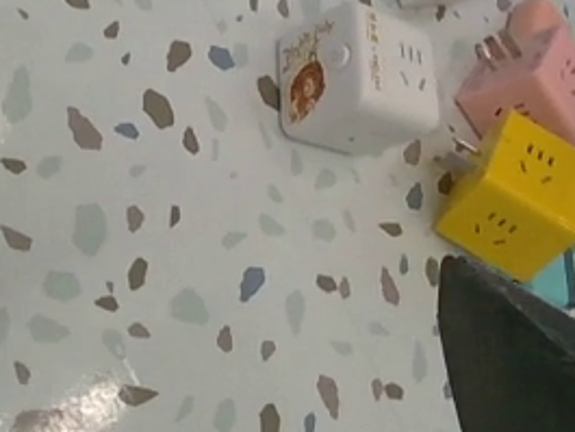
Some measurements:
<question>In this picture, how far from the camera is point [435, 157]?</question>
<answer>~19.8 inches</answer>
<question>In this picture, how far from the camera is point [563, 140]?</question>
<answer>~19.8 inches</answer>
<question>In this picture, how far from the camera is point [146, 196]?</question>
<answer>~14.0 inches</answer>
